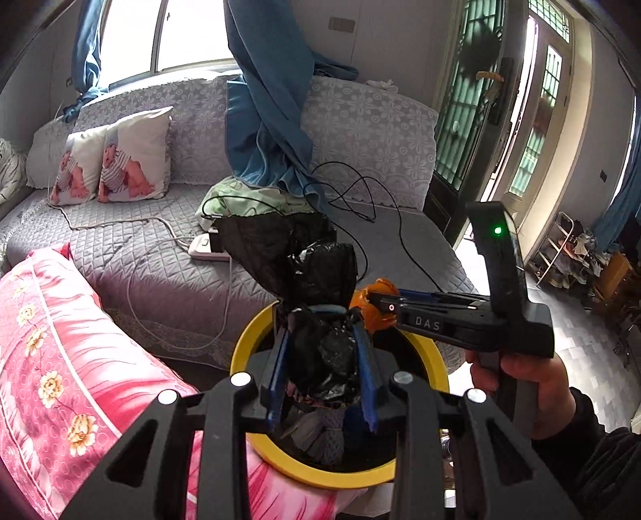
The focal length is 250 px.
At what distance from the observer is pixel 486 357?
0.152 metres

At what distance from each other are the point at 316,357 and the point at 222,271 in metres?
0.445

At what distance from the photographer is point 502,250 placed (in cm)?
13.0

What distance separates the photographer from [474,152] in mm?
795

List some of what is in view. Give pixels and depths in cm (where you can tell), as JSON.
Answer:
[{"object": "pink floral cushion", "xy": [52, 360]}, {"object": "crumpled black plastic bag", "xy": [305, 272], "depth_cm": 12.0}, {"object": "peel", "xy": [368, 308], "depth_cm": 24.4}, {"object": "blue curtain", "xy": [265, 120], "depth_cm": 68.4}, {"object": "yellow-rimmed trash bin", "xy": [257, 340], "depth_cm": 28.6}]

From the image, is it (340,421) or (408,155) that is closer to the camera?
(340,421)

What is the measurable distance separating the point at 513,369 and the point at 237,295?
45.3 cm

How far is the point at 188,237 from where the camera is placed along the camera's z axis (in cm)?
55.3

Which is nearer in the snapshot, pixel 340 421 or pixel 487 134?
pixel 340 421

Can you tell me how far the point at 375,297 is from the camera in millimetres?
241

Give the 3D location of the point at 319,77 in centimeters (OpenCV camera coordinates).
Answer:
(-0.6, -75.5, 73.8)

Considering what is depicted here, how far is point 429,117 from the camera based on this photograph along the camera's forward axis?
795 millimetres

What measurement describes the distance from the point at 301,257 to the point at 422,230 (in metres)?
0.777

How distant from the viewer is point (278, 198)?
0.642m

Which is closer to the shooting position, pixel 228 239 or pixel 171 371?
pixel 228 239

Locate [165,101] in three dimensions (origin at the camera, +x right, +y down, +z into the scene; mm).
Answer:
(-681, -749, 720)

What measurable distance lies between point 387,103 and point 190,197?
2.722ft

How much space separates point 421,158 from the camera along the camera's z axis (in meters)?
0.829
